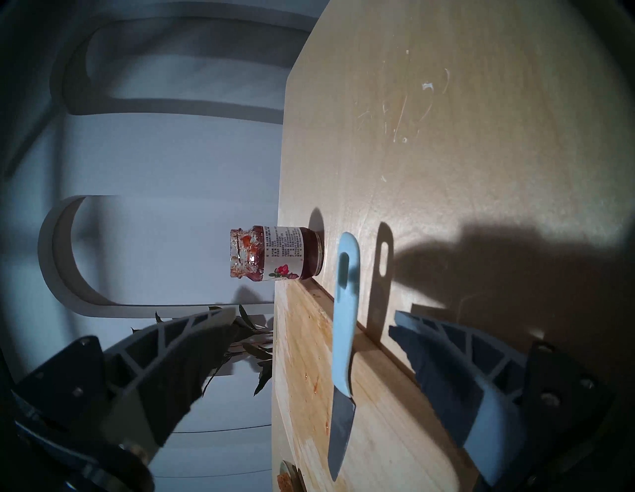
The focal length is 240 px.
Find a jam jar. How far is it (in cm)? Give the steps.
Location: (265, 253)
Edges: (276, 227), (276, 279)
Apparent size = 279 − 227 = 52 px
True size ≈ 5.3 cm
Depth = focal length × true size / apparent size = 240 × 5.3 / 52 = 24.5 cm
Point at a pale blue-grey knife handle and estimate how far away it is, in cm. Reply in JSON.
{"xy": [347, 281], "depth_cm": 13.6}
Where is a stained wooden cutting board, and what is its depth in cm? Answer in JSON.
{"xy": [400, 446], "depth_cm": 9.7}
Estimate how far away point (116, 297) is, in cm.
157.4
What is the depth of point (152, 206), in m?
1.54
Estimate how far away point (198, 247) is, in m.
1.68
